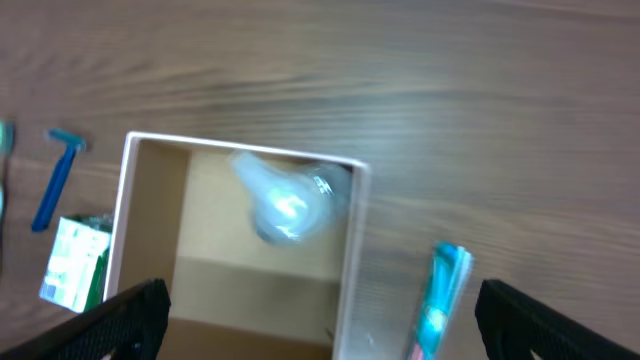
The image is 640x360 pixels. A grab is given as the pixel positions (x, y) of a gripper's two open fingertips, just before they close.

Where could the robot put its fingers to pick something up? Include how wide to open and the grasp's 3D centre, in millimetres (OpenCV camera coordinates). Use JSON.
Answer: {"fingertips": [[45, 180], [71, 186]], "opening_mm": 32, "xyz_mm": [-291, 5, 361]}

